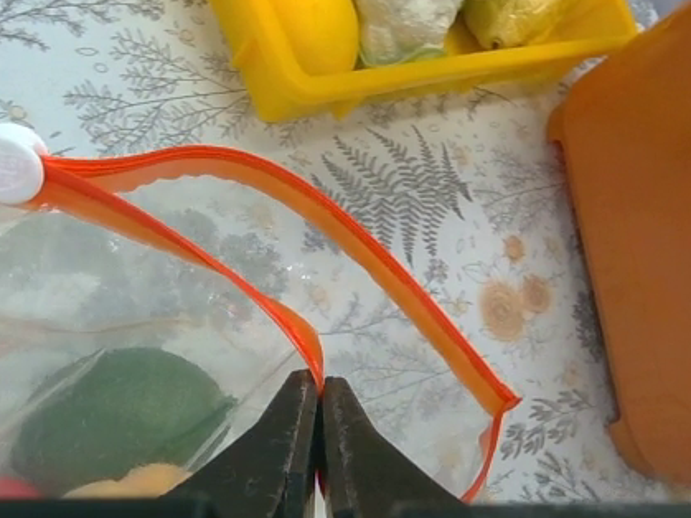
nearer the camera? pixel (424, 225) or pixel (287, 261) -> In the comparison between pixel (424, 225) and pixel (287, 261), the closer to the camera is pixel (287, 261).
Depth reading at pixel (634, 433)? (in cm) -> Pixel (634, 433) lies at roughly 47.4 cm from the camera.
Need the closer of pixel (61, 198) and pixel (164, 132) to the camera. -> Looking at pixel (61, 198) and pixel (164, 132), the camera sits closer to pixel (61, 198).
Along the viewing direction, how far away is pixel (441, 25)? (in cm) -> The depth of pixel (441, 25) is 42.2 cm.
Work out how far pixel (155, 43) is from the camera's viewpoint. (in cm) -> Pixel (155, 43) lies at roughly 38.7 cm from the camera.
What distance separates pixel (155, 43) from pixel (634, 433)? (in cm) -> The distance separating pixel (155, 43) and pixel (634, 433) is roughly 42.2 cm.
